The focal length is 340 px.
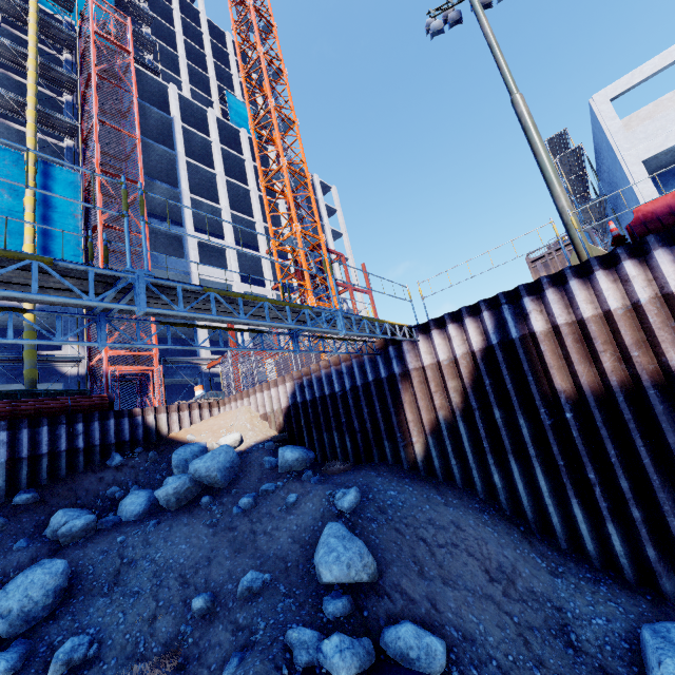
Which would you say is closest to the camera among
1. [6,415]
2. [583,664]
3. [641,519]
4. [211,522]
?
[583,664]

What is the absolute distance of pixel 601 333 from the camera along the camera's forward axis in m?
7.43

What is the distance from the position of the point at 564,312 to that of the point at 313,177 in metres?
46.2

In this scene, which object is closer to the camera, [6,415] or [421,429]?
[421,429]

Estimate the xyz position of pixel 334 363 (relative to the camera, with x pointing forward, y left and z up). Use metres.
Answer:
(12.20, 0.10, -0.93)

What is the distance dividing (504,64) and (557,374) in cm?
949

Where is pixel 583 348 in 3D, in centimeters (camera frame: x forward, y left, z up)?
(767, -560, -25)

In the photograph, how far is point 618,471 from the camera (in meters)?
7.05

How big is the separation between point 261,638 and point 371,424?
6282 millimetres

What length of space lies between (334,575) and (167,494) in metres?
6.38

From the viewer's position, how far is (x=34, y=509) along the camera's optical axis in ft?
33.9

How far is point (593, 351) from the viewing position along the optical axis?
7.50 meters

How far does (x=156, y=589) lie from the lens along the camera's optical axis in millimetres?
7410

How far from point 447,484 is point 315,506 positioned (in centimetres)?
362

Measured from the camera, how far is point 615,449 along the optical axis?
712 cm

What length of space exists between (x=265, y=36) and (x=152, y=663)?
118ft

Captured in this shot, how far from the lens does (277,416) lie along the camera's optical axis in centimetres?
1395

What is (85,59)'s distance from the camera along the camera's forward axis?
24.5 m

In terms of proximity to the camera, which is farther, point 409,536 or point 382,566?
point 409,536

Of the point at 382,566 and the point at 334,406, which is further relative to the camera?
the point at 334,406

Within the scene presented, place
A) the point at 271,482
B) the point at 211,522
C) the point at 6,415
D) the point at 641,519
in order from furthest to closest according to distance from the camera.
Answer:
the point at 6,415
the point at 271,482
the point at 211,522
the point at 641,519

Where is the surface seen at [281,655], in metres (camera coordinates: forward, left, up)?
(5.19, 0.87, -4.89)

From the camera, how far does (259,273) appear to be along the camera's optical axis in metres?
37.9
